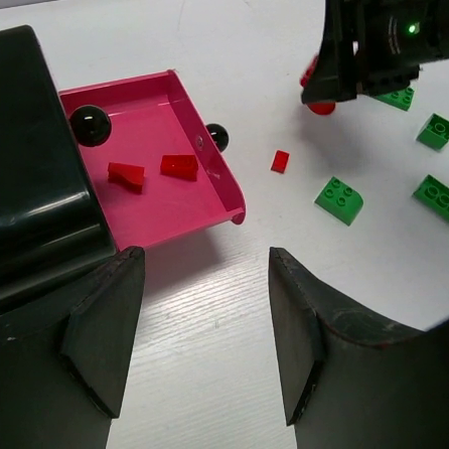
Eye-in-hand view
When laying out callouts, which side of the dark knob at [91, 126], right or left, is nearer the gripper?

right

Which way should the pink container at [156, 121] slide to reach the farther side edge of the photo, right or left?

right

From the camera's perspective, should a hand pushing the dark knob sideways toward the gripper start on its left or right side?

left

